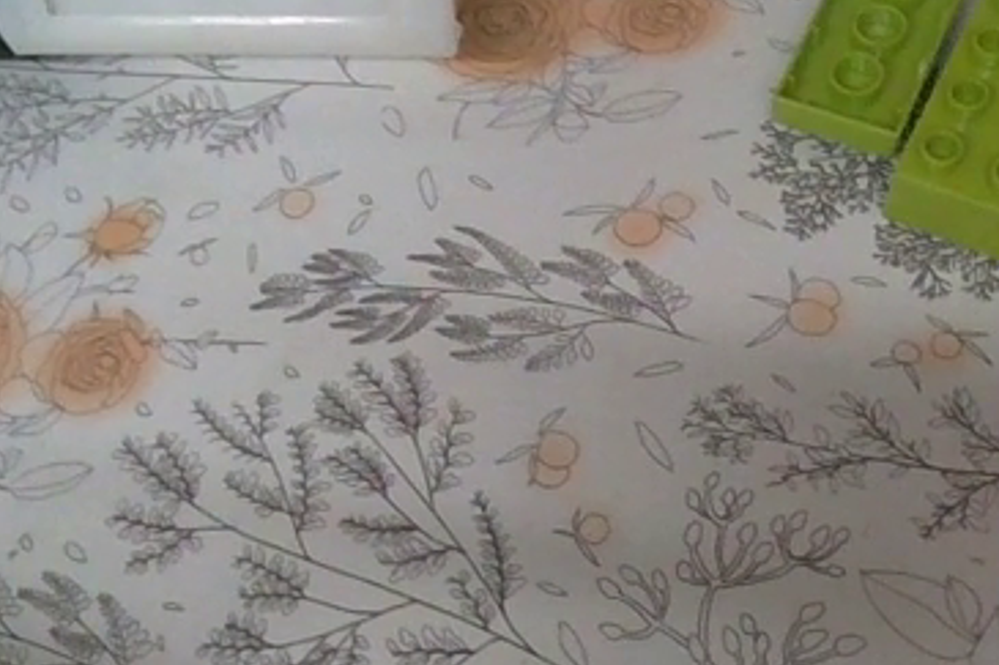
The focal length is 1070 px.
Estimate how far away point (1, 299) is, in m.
0.28
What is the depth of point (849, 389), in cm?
23.9
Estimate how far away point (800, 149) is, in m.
0.27
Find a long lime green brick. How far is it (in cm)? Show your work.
Position in the image: (871, 45)
Edge pixels: (821, 6), (938, 60)
Size in the image = √((938 − 821)² + (60 − 6)²) = 129 px
True size ≈ 3.3 cm
Distance = focal length × true size ÷ size in the image = 1070 × 3.3 ÷ 129 = 27.4 cm
